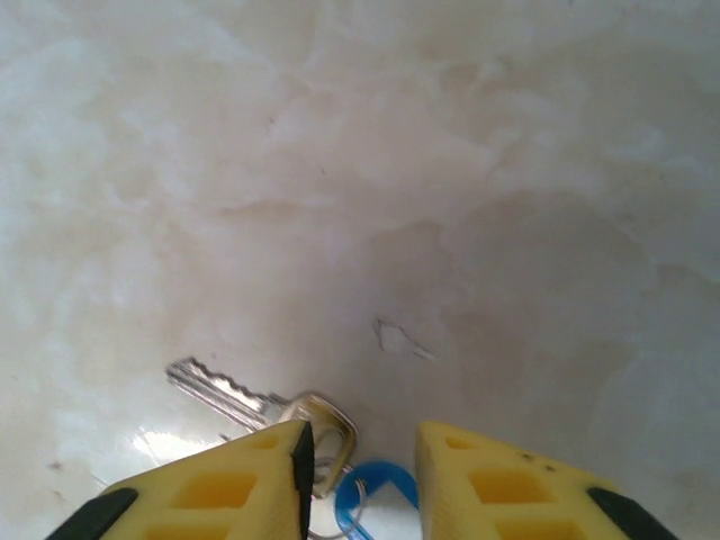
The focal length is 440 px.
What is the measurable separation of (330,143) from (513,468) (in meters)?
0.08

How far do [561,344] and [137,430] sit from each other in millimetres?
113

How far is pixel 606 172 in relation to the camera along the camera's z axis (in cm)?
10.4

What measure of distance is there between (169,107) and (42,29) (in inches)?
1.73

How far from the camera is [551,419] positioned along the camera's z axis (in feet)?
0.35

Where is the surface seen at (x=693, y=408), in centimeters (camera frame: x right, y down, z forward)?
(7.8, 3.1, 10.2)

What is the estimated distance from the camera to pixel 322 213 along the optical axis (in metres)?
0.11

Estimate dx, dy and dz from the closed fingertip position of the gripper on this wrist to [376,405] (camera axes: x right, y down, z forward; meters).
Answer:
(0.003, -0.002, 0.018)

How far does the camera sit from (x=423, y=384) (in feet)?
0.36

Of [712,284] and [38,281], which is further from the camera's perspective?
[38,281]

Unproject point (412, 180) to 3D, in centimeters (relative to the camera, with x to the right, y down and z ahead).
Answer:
(1.3, -2.3, 11.0)

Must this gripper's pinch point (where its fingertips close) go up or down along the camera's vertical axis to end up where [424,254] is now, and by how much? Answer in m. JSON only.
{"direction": "up", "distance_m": 0.040}

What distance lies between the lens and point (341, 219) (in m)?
0.11

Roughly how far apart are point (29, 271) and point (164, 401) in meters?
0.05

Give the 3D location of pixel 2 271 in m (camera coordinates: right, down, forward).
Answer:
(-0.101, -0.001, 0.124)

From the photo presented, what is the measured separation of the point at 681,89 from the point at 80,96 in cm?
15.3

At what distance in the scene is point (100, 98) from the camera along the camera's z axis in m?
0.12

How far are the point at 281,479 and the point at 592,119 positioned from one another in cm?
10.3

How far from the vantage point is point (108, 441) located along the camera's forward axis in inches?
4.74

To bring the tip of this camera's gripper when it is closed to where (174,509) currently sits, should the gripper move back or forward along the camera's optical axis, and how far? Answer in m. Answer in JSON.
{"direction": "back", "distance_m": 0.032}

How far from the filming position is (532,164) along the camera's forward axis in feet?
0.35

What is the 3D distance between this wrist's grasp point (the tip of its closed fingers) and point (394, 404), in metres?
0.02

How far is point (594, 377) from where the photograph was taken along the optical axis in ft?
0.34
